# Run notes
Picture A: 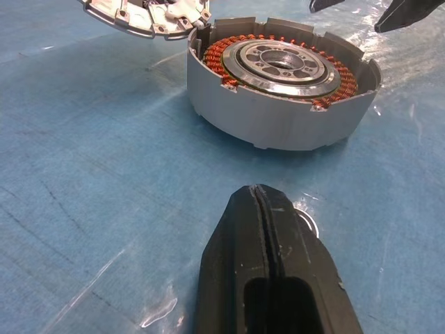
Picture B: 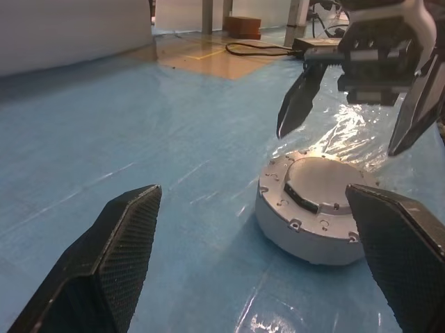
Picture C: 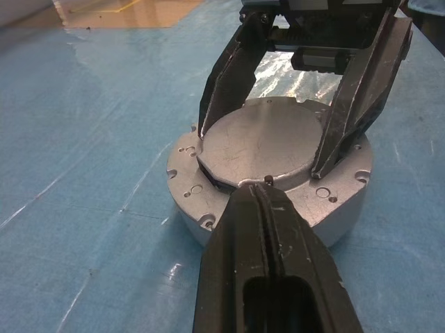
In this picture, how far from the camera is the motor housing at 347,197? 9.7 cm
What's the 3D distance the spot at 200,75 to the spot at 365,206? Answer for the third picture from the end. 9.1 cm
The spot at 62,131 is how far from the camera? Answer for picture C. 22.6 cm
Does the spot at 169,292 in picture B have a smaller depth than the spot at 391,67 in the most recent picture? No
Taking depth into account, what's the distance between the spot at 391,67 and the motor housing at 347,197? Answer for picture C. 5.7 cm
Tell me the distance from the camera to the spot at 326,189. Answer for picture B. 19.0 cm
